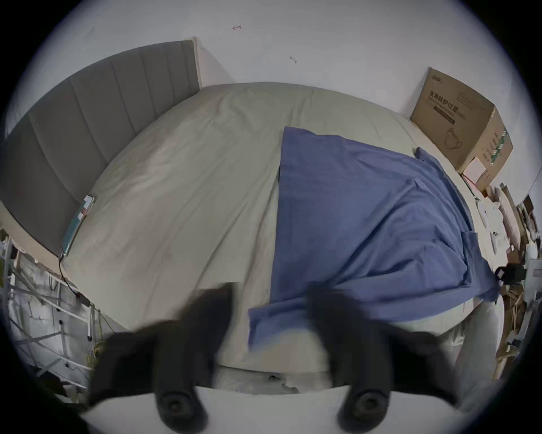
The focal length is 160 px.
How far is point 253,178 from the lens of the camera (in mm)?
262

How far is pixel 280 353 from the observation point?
0.130 m

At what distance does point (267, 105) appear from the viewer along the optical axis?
18.55 inches

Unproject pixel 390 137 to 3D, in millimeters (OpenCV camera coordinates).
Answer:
(429, -290, 426)

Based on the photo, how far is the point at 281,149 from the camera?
312 millimetres

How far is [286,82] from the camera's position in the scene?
76.0 cm

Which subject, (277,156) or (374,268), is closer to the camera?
(374,268)

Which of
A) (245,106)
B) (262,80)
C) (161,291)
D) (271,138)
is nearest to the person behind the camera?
(161,291)

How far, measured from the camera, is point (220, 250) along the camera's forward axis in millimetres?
192

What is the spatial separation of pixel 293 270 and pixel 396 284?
0.142 metres

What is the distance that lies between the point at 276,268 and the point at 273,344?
0.293ft

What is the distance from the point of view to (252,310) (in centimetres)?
15.4

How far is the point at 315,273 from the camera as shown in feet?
0.593

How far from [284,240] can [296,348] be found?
0.428ft

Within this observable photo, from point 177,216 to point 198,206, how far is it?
0.120ft

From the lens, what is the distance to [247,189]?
248 mm

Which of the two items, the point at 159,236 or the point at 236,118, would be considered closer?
the point at 159,236

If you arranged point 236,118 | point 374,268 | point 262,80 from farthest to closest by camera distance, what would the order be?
point 262,80 → point 236,118 → point 374,268

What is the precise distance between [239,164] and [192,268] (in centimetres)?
19.6

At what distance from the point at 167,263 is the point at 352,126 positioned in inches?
23.08

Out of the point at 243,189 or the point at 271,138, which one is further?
the point at 271,138

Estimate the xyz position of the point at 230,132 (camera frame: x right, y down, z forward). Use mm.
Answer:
(-100, -210, 352)

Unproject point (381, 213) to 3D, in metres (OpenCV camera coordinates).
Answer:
(0.182, -0.007, 0.226)
